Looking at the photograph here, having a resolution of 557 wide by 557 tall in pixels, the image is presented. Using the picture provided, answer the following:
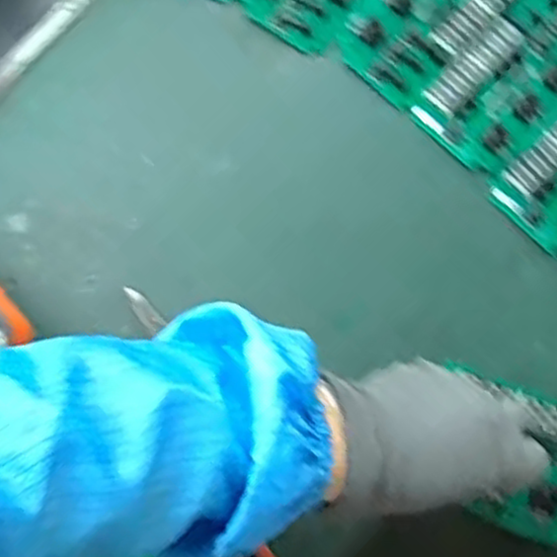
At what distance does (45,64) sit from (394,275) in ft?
0.970

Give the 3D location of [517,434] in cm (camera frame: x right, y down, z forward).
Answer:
(12.6, 8.2, 39.7)

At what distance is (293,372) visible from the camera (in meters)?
0.317

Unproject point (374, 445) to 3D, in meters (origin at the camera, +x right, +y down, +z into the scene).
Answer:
(0.046, 0.080, 0.358)

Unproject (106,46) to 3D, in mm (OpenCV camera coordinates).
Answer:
(-126, -169, 558)

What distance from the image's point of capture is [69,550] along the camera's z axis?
0.254m

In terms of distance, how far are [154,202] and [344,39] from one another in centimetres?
18.0

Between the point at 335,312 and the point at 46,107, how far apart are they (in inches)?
10.06

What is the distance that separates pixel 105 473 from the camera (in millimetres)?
257

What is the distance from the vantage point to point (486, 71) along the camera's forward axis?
53.2 cm

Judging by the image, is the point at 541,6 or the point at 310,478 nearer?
the point at 310,478

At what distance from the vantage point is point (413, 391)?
0.392 metres

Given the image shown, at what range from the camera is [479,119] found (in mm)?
527

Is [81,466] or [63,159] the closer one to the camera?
[81,466]

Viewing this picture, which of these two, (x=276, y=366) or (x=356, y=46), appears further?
(x=356, y=46)

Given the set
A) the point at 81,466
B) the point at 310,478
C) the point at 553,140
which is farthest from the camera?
the point at 553,140

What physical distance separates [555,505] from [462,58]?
0.304m

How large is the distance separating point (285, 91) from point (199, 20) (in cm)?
8.3

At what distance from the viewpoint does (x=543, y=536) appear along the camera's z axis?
1.509 ft

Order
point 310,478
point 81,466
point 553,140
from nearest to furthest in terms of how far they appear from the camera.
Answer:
1. point 81,466
2. point 310,478
3. point 553,140

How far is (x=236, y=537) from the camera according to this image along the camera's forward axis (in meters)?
0.300

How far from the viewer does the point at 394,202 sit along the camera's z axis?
0.529 m

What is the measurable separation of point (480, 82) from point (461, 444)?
0.276 meters
